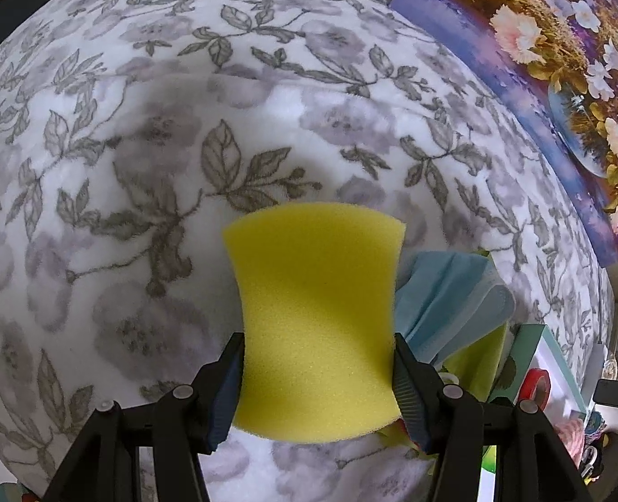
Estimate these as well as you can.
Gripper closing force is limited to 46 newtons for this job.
How much distance separates the camera from pixel (121,181) in mm? A rough figure will do. Don't use digits.
Answer:
One hundred forty millimetres
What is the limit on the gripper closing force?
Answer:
46 newtons
I'd like the distance from the camera to pixel (133,150). Answer in mm. A rough figure will do. Don't use digits.
Answer:
One hundred forty-five millimetres
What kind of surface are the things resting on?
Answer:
They are on a pale cloth printed with grey flowers and leaves.
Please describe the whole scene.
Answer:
A black two-fingered gripper is around a yellow object with inward-curving sides, above a floral-patterned cloth. A blue cloth-like item lies behind it, and a container holding colourful things is at the lower right. Part of a brightly coloured floral picture shows in the upper right corner.
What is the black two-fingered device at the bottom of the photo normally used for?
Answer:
Gripping and holding objects
What distance separates pixel (185,71) from the camera in mm? A rough figure will do. Don't use digits.
Answer:
One hundred sixty-three millimetres
Give me the range from the camera to the yellow sponge located at (318,319). Answer in mm. A rough figure will do. Don't use digits.
Answer:
Ninety-nine millimetres
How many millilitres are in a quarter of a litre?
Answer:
250 millilitres
